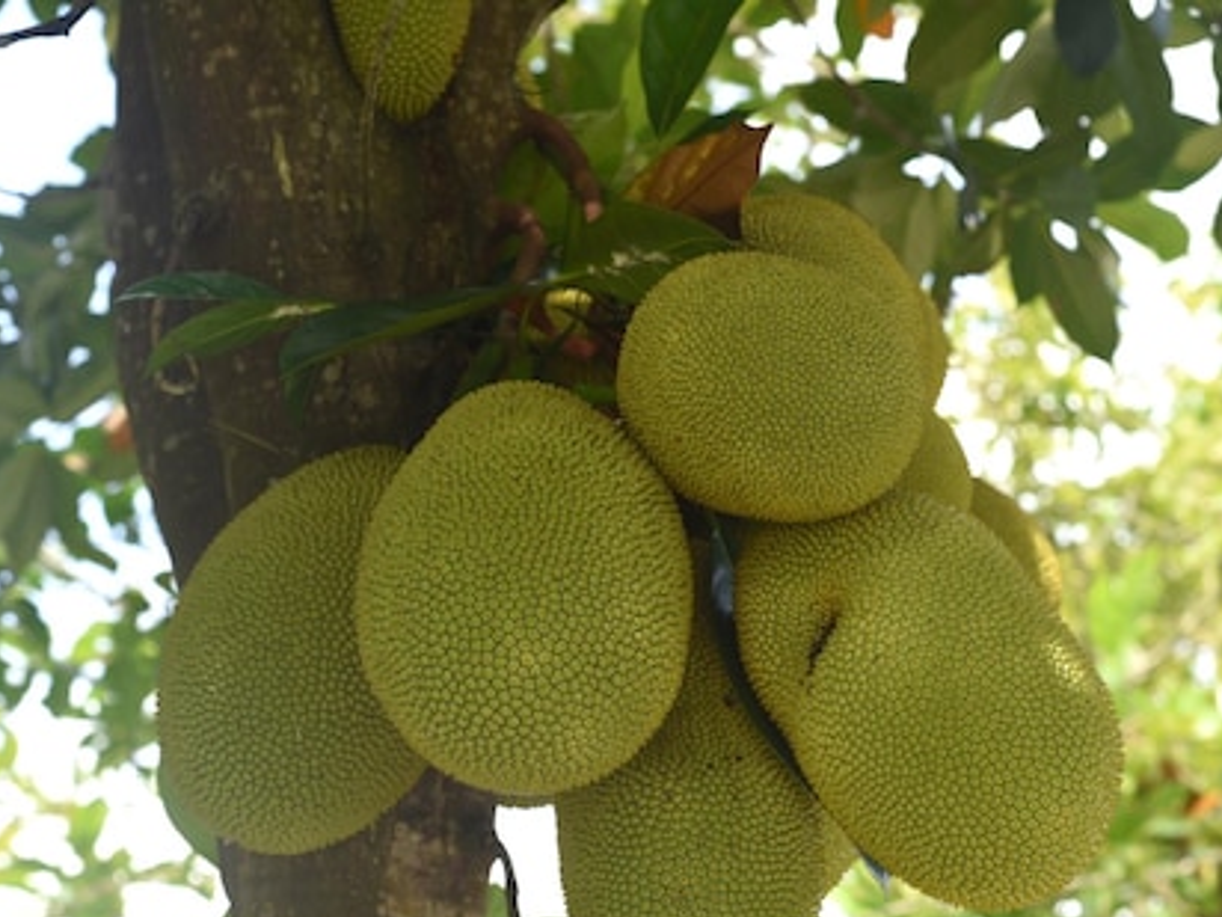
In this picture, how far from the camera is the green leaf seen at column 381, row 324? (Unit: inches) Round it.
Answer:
Looks like 86 in.
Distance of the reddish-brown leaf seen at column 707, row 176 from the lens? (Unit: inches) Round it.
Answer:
The depth is 96 in.
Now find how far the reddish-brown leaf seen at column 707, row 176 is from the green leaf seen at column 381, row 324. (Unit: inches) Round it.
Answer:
~15 in
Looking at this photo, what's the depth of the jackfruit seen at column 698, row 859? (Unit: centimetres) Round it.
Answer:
The depth is 220 cm.
